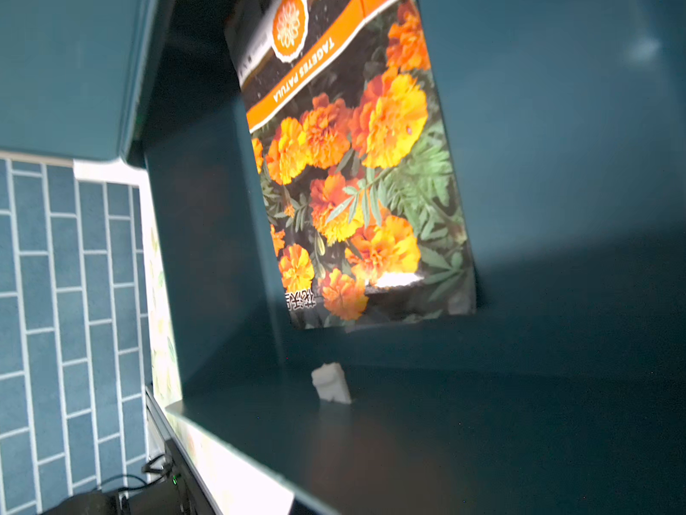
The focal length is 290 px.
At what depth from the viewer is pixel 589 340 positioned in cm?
7.7

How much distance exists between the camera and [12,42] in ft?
0.282

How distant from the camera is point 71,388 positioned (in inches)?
19.83

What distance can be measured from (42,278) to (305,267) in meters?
0.608

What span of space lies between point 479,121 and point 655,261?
54mm

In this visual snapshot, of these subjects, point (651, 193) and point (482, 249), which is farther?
point (482, 249)

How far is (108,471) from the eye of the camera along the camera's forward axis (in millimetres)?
539

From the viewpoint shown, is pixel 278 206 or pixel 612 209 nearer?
pixel 612 209

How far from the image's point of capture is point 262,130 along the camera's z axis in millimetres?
158

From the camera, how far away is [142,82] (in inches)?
4.25

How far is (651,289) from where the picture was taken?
69 millimetres

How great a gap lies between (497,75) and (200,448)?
416mm

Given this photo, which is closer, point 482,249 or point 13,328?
point 482,249

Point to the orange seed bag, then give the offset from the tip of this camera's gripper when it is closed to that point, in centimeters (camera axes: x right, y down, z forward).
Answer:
[361, 179], offset (1.1, -8.3, 2.7)

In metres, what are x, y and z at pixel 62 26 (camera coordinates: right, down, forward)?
(-0.087, -0.066, 0.087)

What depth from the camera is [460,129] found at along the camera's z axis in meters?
0.096

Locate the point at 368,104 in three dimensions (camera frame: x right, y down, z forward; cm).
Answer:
(1.0, -5.6, 11.6)

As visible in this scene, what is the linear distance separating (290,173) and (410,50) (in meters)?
0.072
